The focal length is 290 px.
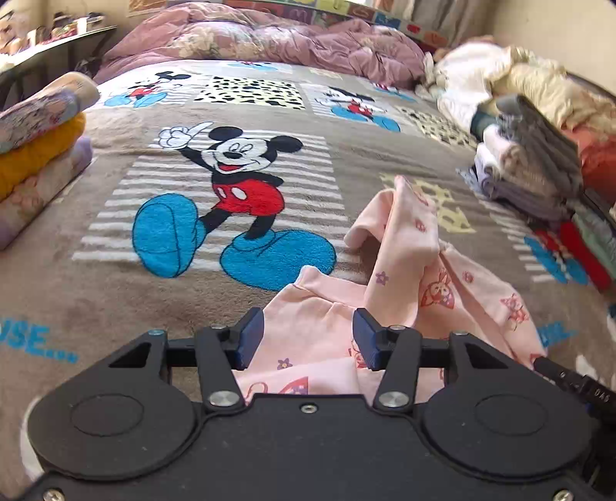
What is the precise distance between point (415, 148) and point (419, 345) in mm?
602

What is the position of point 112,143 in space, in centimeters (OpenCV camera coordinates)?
(-33.8, -17.9, 38.5)

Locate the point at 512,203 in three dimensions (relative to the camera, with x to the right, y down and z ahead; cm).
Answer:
(46.6, -10.2, 53.5)

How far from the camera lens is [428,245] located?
251 millimetres

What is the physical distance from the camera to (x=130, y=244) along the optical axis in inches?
9.88

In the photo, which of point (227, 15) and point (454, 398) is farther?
point (227, 15)

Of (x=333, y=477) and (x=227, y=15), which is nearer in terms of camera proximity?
(x=333, y=477)

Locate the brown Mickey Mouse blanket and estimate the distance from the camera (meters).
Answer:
[116,293], 0.208 meters

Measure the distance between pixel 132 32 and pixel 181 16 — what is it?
293 millimetres

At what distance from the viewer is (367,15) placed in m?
1.236

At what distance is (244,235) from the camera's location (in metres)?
0.294

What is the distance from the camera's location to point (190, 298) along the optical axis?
226 mm

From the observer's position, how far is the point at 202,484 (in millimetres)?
35

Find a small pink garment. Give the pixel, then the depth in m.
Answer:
(409,277), 0.238 m

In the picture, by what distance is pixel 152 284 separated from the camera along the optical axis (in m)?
0.225

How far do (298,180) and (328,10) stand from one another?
4.933 ft

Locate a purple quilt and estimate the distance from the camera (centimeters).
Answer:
[270,43], 107.2 centimeters

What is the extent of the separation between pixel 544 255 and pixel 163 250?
614 millimetres

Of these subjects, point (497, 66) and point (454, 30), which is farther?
point (454, 30)

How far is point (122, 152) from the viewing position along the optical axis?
1.204 ft
